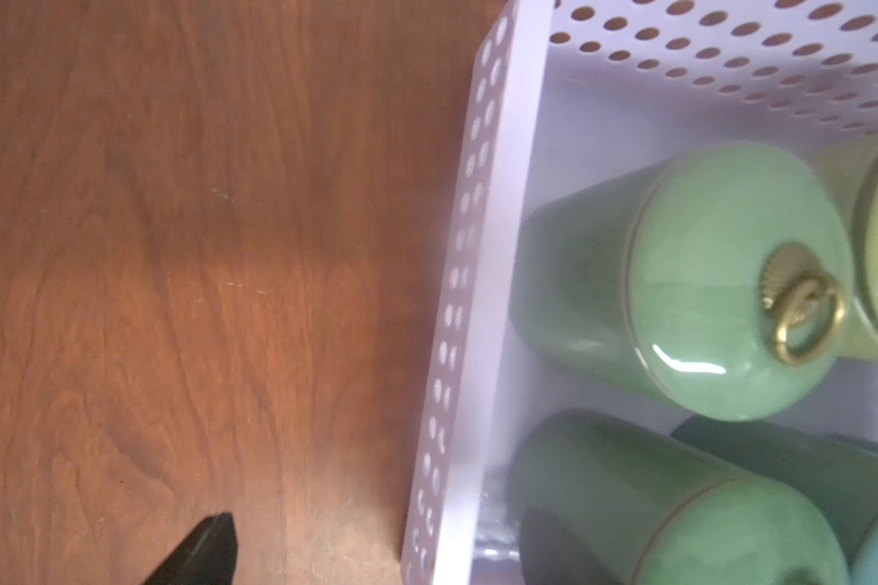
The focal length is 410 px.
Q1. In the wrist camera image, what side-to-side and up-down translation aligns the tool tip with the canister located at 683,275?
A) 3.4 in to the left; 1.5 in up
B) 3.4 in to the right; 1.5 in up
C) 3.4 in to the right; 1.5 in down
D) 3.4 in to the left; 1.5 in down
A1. B

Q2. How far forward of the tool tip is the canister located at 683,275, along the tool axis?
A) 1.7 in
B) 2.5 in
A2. A

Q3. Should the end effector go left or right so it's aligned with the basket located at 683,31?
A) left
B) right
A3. B

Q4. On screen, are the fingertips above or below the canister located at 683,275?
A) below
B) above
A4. A

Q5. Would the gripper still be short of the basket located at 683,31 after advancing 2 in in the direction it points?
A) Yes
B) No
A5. A

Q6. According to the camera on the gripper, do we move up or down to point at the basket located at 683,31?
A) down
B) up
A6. B

